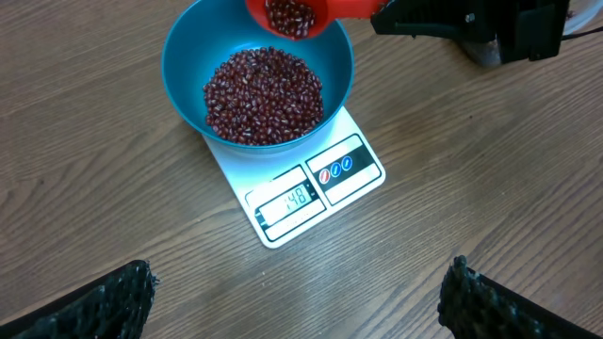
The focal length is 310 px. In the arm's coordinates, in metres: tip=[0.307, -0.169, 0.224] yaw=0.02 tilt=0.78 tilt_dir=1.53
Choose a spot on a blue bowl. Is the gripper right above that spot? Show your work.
Blue bowl: at (214, 31)
Going straight down, the gripper lands at: (286, 273)
Error right in the image ≈ -0.081 m
Error up in the image ≈ 0.233 m
Image right, in the arm's axes = (cos(yaw), sin(yaw)) = (cos(0.02), sin(0.02)) = (1.000, 0.020)
Image up, in the arm's axes = (-sin(yaw), cos(yaw)) = (-0.020, 1.000)
Move = error right · image right + error up · image up = -0.081 · (1.000, 0.020) + 0.233 · (-0.020, 1.000) = (-0.086, 0.231) m
Target = tip + move = (0.307, -0.169) + (-0.086, 0.231) = (0.221, 0.062) m
Length of the move = √((-0.086)² + 0.231²) = 0.246 m
Lined up (within 0.02 m)? 0.246 ≥ 0.02, so no
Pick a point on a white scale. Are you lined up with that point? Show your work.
White scale: at (294, 185)
Going straight down, the gripper lands at: (286, 273)
Error right in the image ≈ 0.006 m
Error up in the image ≈ 0.088 m
Image right, in the arm's axes = (cos(yaw), sin(yaw)) = (cos(0.02), sin(0.02)) = (1.000, 0.020)
Image up, in the arm's axes = (-sin(yaw), cos(yaw)) = (-0.020, 1.000)
Move = error right · image right + error up · image up = 0.006 · (1.000, 0.020) + 0.088 · (-0.020, 1.000) = (0.004, 0.088) m
Target = tip + move = (0.307, -0.169) + (0.004, 0.088) = (0.311, -0.081) m
Length of the move = √(0.004² + 0.088²) = 0.088 m
Lined up (within 0.02 m)? 0.088 ≥ 0.02, so no
